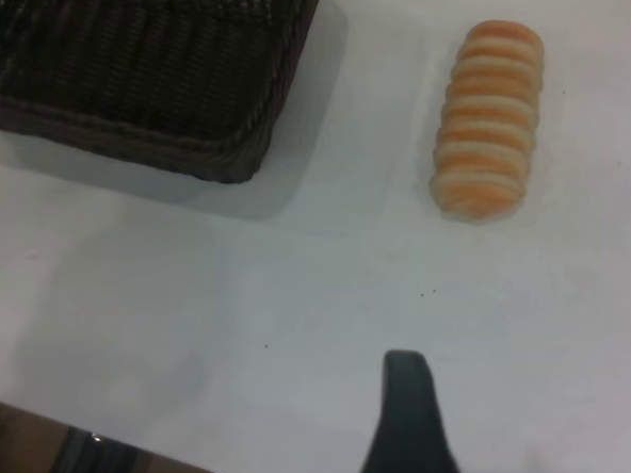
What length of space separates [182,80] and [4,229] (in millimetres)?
178

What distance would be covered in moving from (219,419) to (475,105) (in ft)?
0.884

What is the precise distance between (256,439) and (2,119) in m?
0.279

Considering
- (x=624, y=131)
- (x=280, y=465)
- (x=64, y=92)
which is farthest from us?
(x=64, y=92)

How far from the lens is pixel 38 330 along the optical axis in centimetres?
46.6

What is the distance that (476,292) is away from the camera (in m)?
0.438

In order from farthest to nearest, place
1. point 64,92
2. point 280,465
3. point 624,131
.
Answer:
point 64,92 > point 624,131 > point 280,465

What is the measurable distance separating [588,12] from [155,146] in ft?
1.117

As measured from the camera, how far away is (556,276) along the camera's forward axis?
43.6 cm

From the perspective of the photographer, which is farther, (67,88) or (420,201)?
(67,88)

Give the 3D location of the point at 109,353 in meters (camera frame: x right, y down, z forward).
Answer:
(-0.145, 0.082, 0.454)

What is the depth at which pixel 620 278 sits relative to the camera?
431 mm

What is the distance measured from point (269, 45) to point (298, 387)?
0.258 meters

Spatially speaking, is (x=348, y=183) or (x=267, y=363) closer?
(x=267, y=363)

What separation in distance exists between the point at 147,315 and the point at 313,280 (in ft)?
0.398

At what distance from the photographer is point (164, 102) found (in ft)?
1.619

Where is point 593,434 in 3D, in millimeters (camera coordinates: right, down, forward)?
(168, 120, 402)

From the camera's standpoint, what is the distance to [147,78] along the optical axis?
1.644 ft

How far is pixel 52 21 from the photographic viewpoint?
0.523m

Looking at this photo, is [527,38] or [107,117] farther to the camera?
[107,117]

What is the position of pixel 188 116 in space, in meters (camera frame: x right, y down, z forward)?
(-0.096, -0.091, 0.488)

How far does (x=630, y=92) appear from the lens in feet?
1.555

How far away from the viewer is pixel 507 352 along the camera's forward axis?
423mm
